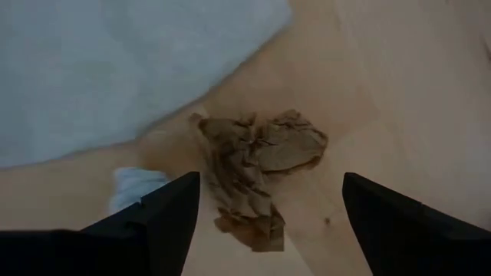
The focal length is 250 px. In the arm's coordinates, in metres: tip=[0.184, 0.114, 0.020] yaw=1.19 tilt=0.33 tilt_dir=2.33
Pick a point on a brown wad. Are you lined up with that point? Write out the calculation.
Brown wad: at (257, 164)
Spot straight below the gripper: (264, 174)
Gap right in the picture ≈ -0.004 m
Gap up in the picture ≈ 0.006 m
Picture right, in the arm's axes = (cos(yaw), sin(yaw)) = (cos(1.19), sin(1.19)) = (0.372, 0.928)
Picture up, in the arm's axes = (-sin(yaw), cos(yaw)) = (-0.928, 0.372)
Move = gap right * picture right + gap up * picture up = -0.004 * (0.372, 0.928) + 0.006 * (-0.928, 0.372) = (-0.007, -0.001) m
New position = tip + move = (0.184, 0.114) + (-0.007, -0.001) = (0.177, 0.113) m
Length of the move = sqrt((-0.007)^2 + (-0.001)^2) = 0.007 m
Lined up (within 0.02 m)? 0.007 < 0.02, so yes
